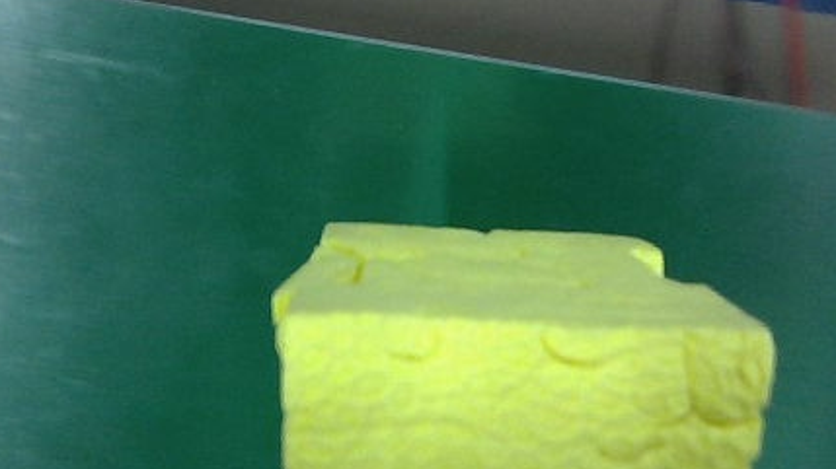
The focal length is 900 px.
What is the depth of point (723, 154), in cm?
22.0
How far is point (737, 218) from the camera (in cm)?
22.2
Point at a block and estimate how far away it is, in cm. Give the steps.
Location: (523, 444)
Edge pixels: (283, 429), (762, 429)
Size in the image = 762 − 283 = 479 px
True size ≈ 6.1 cm
Distance from the camera = focal length × true size / size in the image = 900 × 6.1 / 479 = 11.5 cm
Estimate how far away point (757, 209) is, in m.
0.222
